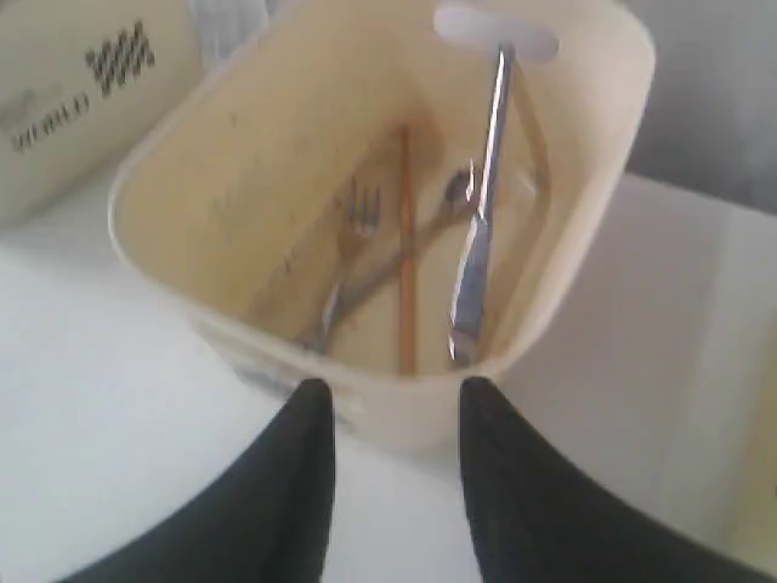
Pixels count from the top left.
which closer to hand, the triangle bin at (267, 146) or the knife at (481, 231): the triangle bin
